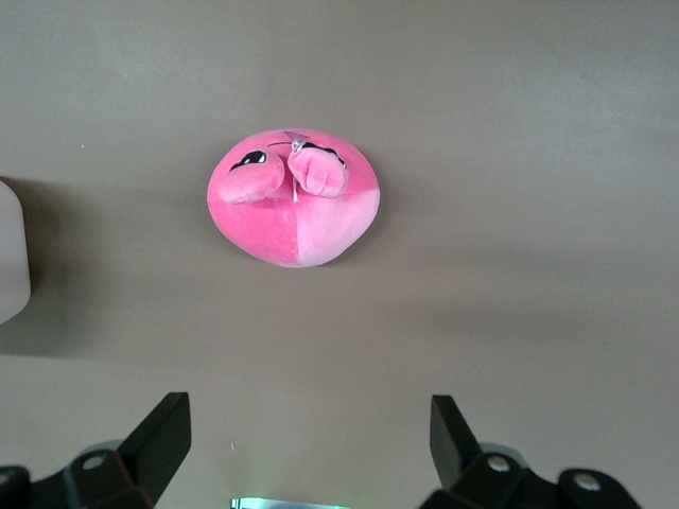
1. How much farther away does the spot at pixel 331,487 sit than the spot at pixel 44,73? Use cm.
15.5
2. How much farther away does the spot at pixel 48,357 sit than the spot at pixel 107,107? Use cm.
9.3
3. For this image, determine the depth of the spot at pixel 536,273. Use cm.
54.9
4. So how far away from us is the spot at pixel 499,95 in this picture? Use cm.
49.2
5. From where this photo was taken, how far away is the spot at pixel 612,249? Use cm.
53.9
6. In three-dimensional space, how far apart are the spot at pixel 331,487 and the spot at pixel 44,73? Use cm.
70.1
